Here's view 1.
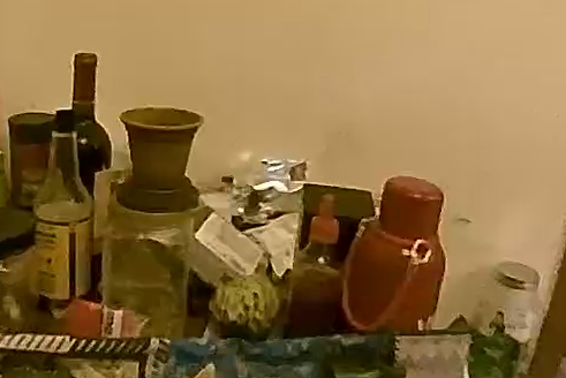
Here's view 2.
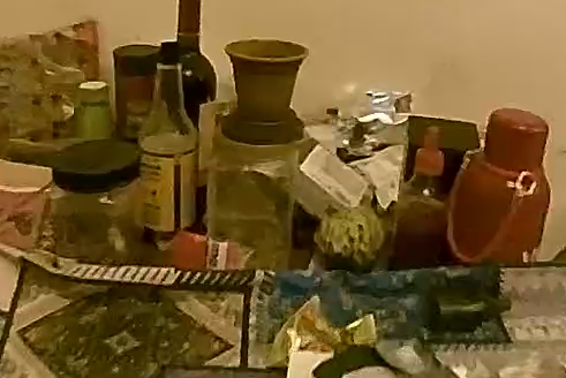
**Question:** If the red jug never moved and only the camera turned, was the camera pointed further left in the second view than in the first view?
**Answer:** Yes.

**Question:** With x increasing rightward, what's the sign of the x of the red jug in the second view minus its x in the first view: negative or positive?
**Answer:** Positive.

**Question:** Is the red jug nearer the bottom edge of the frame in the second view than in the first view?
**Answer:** No.

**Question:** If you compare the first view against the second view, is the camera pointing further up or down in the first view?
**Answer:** Up.

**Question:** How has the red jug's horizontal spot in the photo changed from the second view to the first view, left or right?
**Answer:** Left.

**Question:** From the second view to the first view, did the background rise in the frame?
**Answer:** No.

